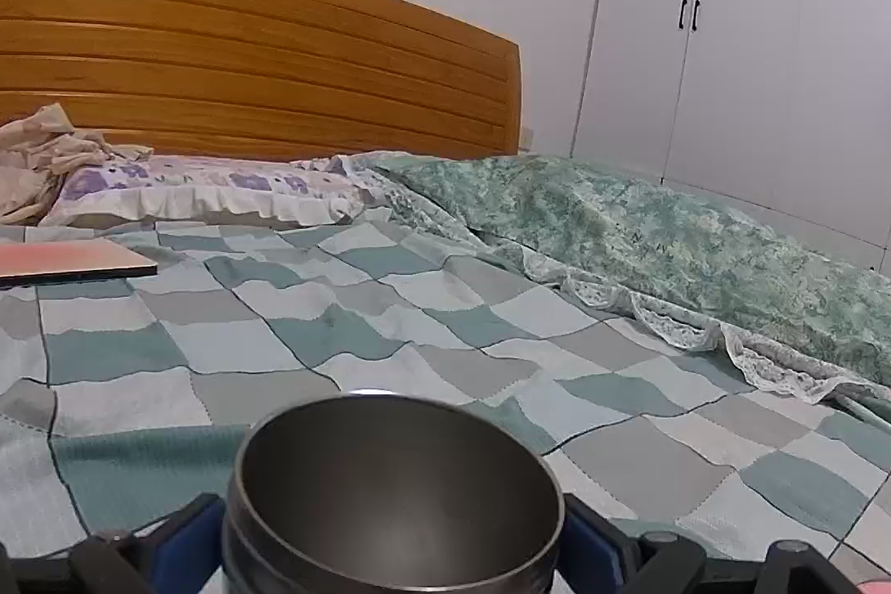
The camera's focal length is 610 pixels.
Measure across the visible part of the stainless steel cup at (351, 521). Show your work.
Actual size ~ 6.4 cm
Edges: (228, 498), (554, 561)
Size in the image = sqrt((554 - 228)**2 + (561 - 498)**2) = 332 px
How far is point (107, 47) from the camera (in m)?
1.06
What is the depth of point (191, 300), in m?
0.56
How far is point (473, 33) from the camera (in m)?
1.68
